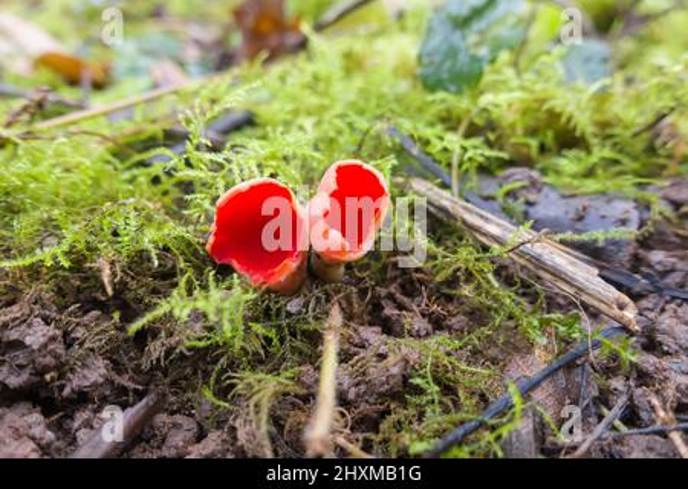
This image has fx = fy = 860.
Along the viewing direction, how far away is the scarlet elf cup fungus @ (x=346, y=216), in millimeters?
331 millimeters from the camera.
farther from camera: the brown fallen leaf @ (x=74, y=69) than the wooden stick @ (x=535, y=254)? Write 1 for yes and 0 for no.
1
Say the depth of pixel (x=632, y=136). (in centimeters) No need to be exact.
It's 41 centimeters away.
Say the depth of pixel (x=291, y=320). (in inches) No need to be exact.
The depth is 13 inches.
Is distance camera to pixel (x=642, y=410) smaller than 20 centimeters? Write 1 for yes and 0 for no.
0
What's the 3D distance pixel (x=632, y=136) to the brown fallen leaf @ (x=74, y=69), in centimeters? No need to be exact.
Around 34 centimeters.
